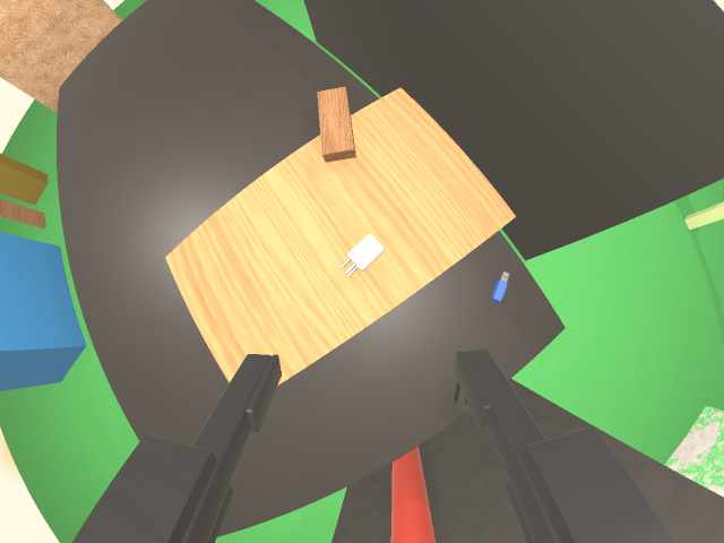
I'd like the distance from the camera to the block @ (335, 125). (in metres) Leave out the unit.
=> 0.37
In this picture, how far from the camera is the plug @ (363, 255)? (in metres) Leave out the unit.
=> 0.34
The surface at (591, 266): how much farther than the surface at (121, 329)? (in metres) Leave out the unit.
=> 0.61
